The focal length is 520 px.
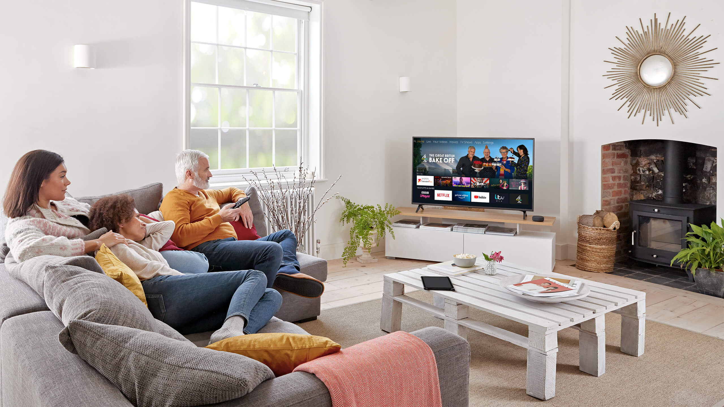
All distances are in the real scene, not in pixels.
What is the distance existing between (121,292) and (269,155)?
3.32m

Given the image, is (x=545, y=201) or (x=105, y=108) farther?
(x=545, y=201)

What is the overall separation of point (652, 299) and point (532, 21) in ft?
9.27

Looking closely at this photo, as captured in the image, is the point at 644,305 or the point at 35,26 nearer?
the point at 644,305

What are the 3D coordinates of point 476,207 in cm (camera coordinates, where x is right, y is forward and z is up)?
(111, 500, -4)

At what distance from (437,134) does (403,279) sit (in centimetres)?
290

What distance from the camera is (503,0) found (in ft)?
17.3

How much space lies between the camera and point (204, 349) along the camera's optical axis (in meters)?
1.19

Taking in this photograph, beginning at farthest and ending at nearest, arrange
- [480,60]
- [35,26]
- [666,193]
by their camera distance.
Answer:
[480,60], [666,193], [35,26]

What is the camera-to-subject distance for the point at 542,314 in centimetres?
238

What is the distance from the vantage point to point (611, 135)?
461 centimetres

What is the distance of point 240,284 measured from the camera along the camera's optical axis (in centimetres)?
218

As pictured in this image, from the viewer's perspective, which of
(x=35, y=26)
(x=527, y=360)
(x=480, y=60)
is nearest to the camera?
(x=527, y=360)

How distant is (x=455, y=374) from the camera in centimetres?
147

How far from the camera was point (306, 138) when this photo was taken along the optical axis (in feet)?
16.1

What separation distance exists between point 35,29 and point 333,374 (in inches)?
133

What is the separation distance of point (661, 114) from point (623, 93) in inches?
14.7

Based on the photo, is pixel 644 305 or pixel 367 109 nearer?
pixel 644 305

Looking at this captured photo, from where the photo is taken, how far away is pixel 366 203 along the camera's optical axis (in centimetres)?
518

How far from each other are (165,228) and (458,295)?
1487mm

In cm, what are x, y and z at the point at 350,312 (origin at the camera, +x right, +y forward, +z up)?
(-8, 342, -72)

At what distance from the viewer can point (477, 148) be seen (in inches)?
190

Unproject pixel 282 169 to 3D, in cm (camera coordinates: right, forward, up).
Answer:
(-73, 481, 31)
